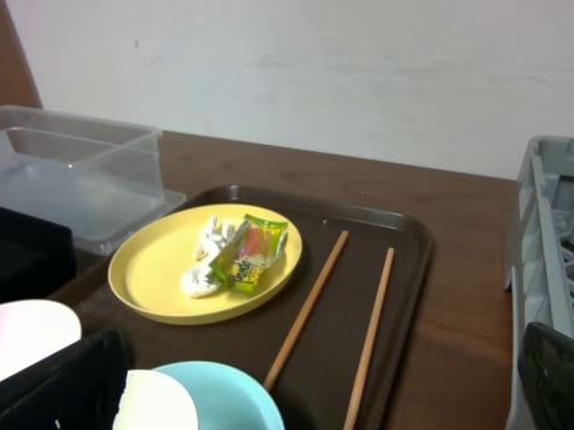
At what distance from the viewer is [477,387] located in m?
0.270

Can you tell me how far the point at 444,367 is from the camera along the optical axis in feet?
0.939

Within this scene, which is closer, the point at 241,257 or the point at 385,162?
the point at 241,257

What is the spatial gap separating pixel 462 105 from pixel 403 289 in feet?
1.028

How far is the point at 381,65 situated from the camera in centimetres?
56.4

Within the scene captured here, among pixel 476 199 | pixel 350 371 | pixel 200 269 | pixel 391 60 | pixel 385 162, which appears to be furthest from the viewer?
pixel 385 162

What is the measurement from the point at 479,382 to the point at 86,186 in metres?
0.404

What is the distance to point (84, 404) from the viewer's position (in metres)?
0.084

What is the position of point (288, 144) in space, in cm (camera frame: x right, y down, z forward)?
(0.3, -12.3, 70.0)

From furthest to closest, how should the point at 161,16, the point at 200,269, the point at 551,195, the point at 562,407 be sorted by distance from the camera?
1. the point at 161,16
2. the point at 551,195
3. the point at 200,269
4. the point at 562,407

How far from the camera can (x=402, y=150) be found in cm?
60.6

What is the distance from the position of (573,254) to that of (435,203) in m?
0.168

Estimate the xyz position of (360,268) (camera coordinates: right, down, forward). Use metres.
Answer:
(0.073, 0.053, 0.391)

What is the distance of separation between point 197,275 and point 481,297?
0.847 feet

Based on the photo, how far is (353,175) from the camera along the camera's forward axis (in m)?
0.591

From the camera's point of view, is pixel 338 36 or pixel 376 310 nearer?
pixel 376 310

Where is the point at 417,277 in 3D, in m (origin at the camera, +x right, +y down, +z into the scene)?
(0.120, 0.057, 0.360)

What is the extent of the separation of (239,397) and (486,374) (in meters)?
0.181

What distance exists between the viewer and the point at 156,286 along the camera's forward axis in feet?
1.258

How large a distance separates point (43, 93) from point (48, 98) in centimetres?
1.5

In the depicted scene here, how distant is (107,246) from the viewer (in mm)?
449

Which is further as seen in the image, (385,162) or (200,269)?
(385,162)

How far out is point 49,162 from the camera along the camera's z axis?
0.411 meters
